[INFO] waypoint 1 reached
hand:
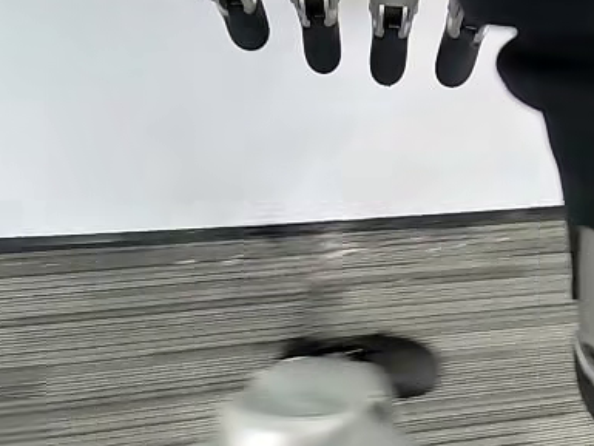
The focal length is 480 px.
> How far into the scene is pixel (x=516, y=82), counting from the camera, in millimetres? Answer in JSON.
{"estimate_mm": 58}
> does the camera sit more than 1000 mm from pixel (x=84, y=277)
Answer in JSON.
{"estimate": false}
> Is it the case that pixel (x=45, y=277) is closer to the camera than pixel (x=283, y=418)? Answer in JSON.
{"estimate": false}
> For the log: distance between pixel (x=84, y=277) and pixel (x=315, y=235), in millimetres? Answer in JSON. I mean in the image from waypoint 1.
{"estimate_mm": 277}
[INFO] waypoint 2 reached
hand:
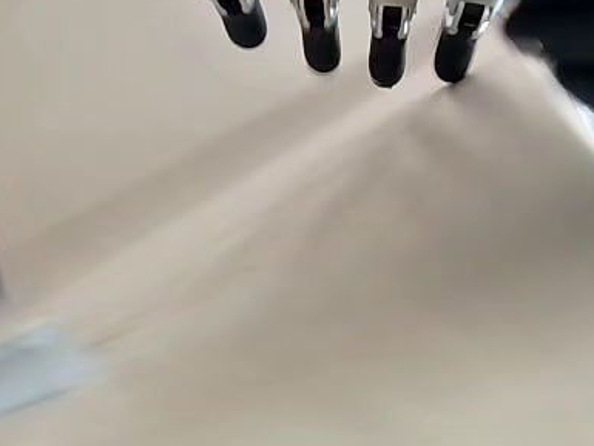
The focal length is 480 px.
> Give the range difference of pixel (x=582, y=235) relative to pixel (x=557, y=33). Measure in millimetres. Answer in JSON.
{"estimate_mm": 175}
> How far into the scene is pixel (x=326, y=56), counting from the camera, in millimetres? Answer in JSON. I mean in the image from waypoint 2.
{"estimate_mm": 169}
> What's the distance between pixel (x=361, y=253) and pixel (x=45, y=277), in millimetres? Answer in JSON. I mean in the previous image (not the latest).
{"estimate_mm": 374}
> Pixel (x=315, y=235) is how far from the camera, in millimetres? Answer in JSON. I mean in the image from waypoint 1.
{"estimate_mm": 641}
